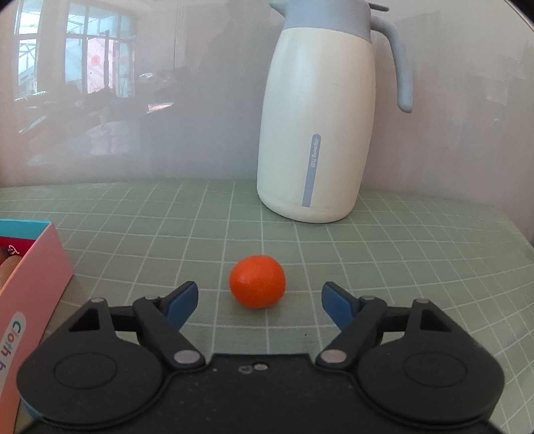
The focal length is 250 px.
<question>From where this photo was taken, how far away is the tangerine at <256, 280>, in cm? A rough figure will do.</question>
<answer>It's about 16 centimeters away.</answer>
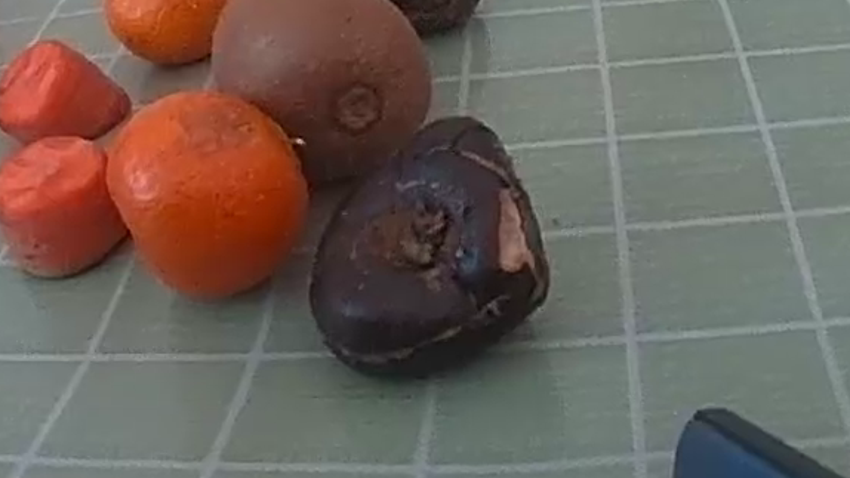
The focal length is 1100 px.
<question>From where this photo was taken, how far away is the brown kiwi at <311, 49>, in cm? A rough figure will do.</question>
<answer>It's about 23 centimeters away.</answer>
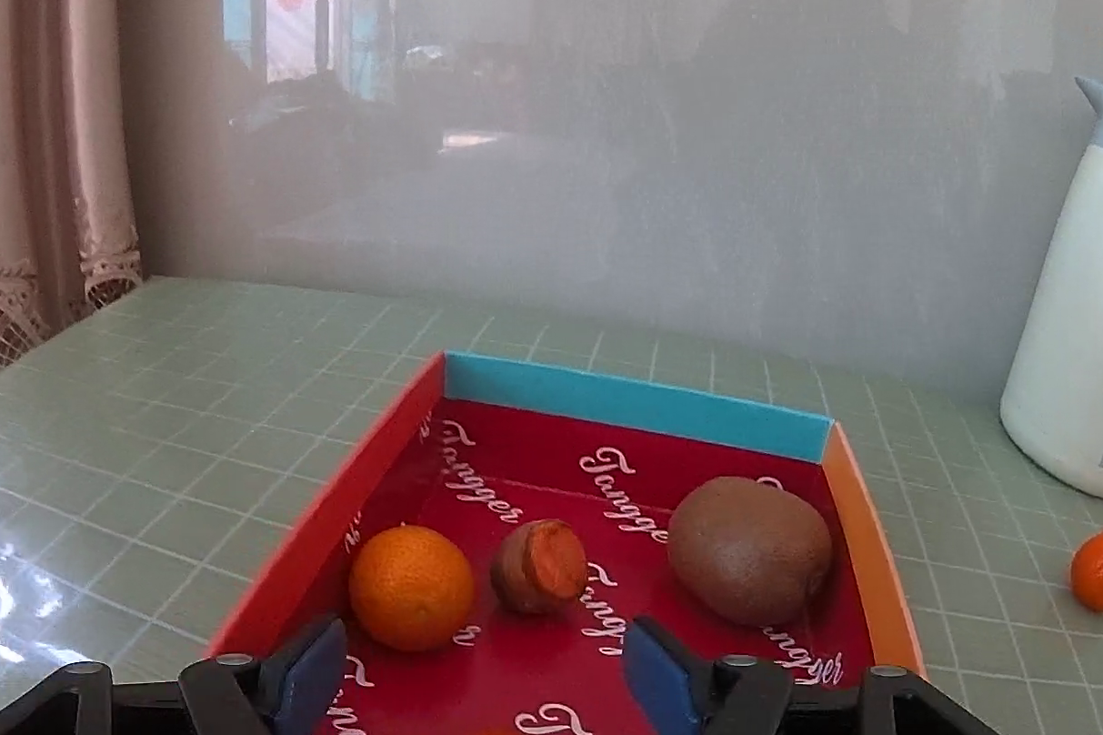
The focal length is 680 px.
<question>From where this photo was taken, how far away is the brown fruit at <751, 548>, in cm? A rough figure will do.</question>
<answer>It's about 21 centimeters away.</answer>
